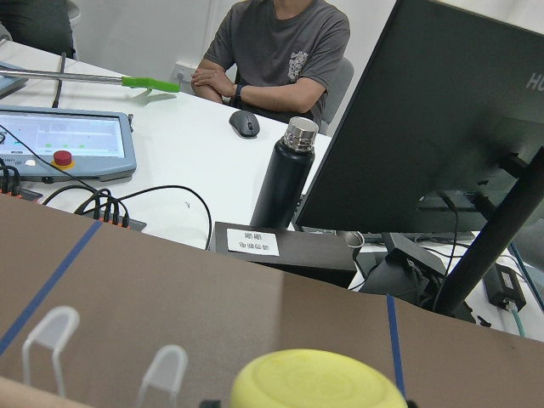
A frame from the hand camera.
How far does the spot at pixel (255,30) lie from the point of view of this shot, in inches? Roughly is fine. 52 in
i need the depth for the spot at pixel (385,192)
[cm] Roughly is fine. 55 cm
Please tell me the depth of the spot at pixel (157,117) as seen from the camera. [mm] 964 mm
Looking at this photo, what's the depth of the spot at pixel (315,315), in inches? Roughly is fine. 19 in
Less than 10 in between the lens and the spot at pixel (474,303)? no
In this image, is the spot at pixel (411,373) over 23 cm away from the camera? yes
